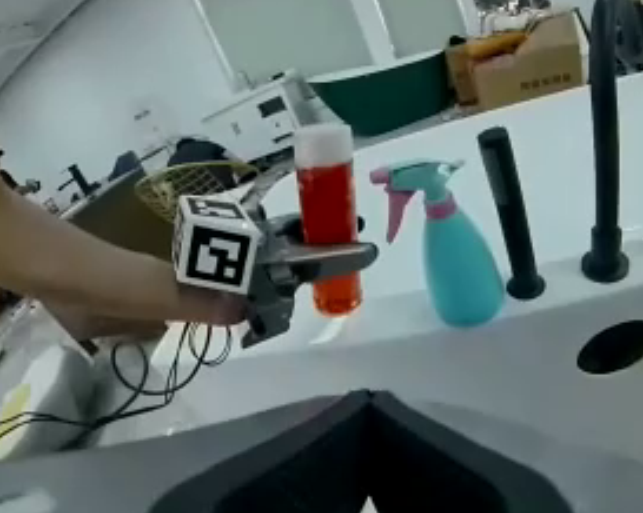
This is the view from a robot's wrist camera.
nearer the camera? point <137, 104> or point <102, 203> point <102, 203>
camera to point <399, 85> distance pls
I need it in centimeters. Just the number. 262
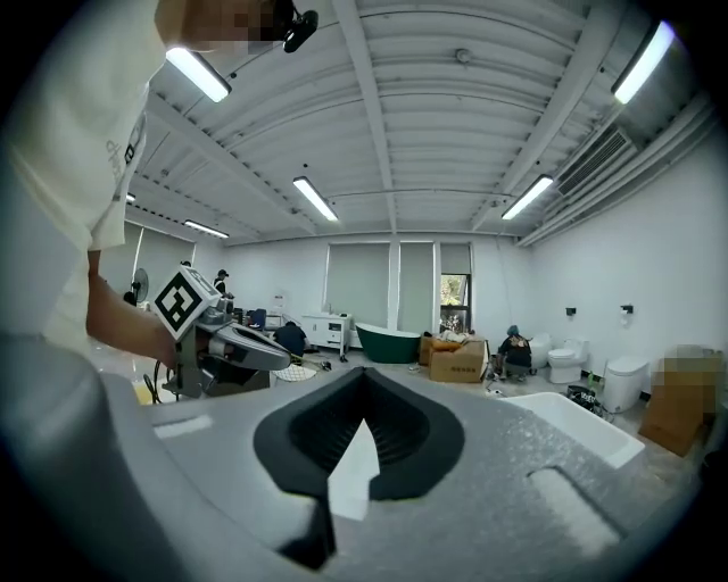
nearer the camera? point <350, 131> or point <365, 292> point <350, 131>
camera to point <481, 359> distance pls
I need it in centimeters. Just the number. 193
